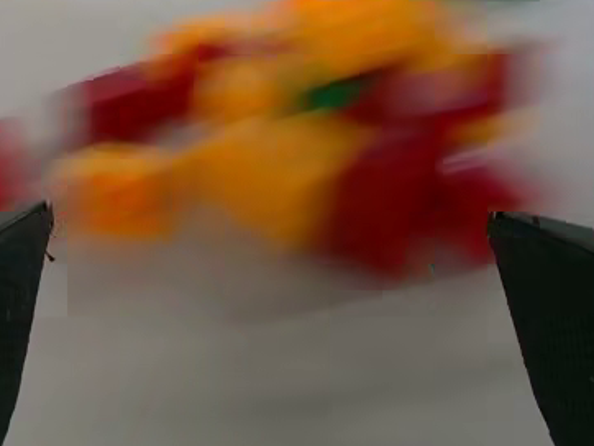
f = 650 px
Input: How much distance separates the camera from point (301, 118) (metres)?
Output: I'd estimate 0.223 m.
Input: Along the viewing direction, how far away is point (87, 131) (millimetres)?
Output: Estimated at 250 mm.
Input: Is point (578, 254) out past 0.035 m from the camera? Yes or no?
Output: yes
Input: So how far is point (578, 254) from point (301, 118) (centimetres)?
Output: Close to 15.0 cm.
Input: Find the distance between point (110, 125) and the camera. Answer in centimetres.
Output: Its depth is about 25.1 cm.
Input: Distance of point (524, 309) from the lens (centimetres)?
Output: I'd say 9.6 cm.
